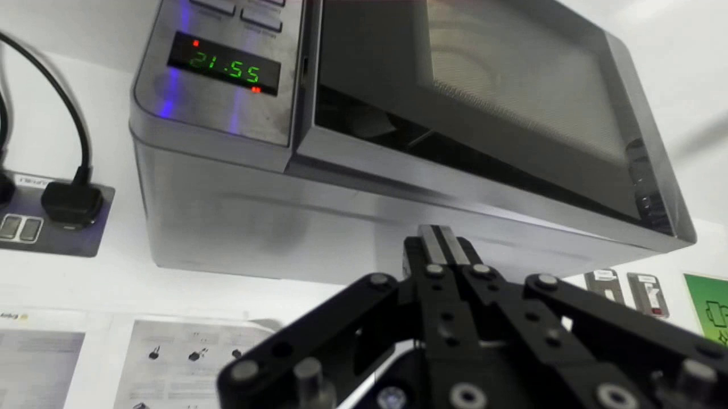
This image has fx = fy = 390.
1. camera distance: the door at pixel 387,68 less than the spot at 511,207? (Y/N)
Y
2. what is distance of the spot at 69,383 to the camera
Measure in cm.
Close to 37.5 cm.
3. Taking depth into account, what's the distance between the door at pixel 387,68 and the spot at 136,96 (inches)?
They're about 5.2 in apart.
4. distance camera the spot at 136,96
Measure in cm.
It's roughly 18.0 cm from the lens.
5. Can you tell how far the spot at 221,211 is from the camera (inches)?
The camera is 10.7 in from the spot at 221,211.
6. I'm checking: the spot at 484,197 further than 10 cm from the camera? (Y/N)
Y
